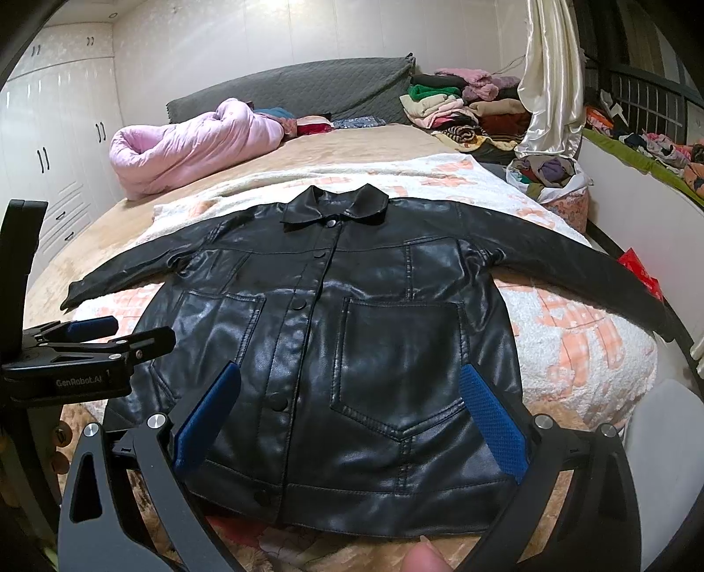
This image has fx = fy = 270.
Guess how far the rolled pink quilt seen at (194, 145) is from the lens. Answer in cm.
90.7 centimetres

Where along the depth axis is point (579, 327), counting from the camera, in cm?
24.2 centimetres

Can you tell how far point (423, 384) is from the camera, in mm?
214 millimetres

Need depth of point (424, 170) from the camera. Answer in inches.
27.5 inches

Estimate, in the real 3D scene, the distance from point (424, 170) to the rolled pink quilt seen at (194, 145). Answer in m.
0.959 metres

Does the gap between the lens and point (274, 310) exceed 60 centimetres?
No

